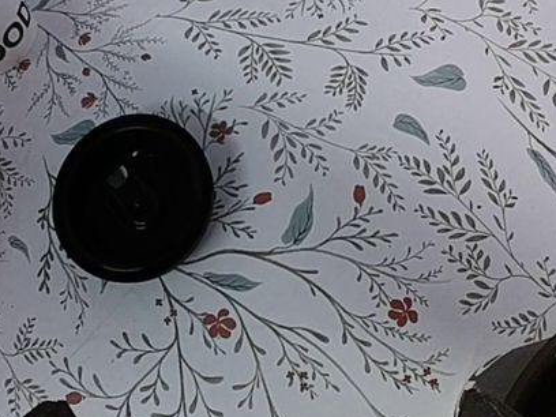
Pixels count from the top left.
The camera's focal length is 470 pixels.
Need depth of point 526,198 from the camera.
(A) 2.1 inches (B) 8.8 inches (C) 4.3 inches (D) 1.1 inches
B
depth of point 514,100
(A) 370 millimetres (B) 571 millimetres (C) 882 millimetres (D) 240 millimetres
D
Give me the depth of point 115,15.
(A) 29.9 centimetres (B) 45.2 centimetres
A
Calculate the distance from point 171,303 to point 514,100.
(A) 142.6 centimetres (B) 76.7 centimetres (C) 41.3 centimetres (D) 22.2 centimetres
D
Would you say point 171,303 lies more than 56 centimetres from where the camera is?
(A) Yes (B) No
B
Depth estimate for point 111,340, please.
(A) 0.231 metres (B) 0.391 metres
A
